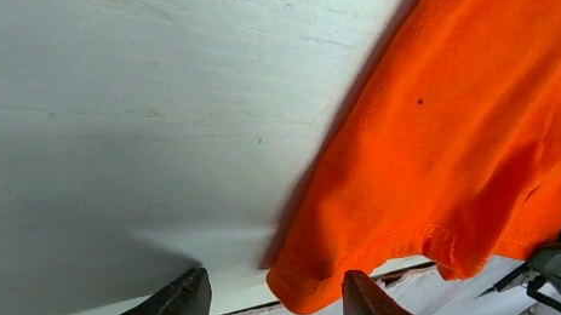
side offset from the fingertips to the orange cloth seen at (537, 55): 74 mm right.
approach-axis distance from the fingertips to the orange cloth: 39 mm.
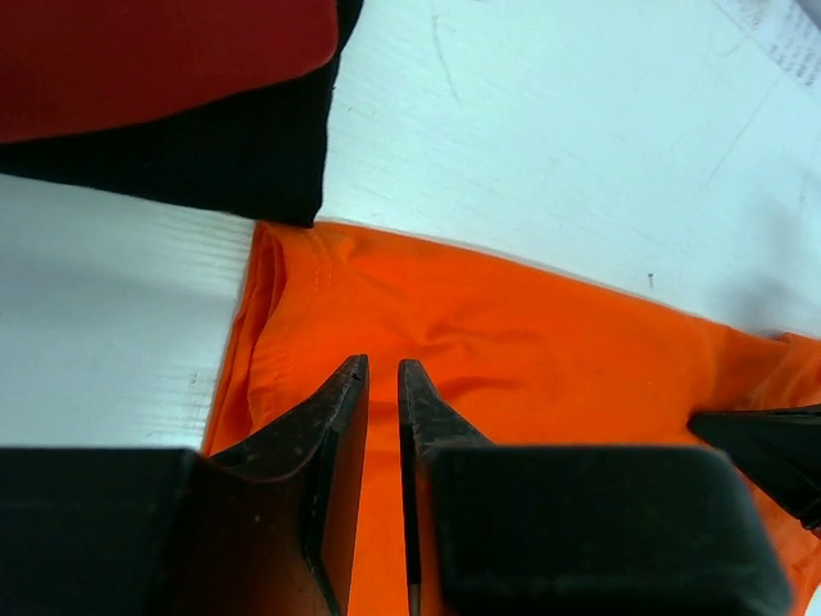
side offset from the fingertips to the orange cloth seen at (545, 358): 86 mm right.
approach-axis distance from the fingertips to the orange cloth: 78 mm.
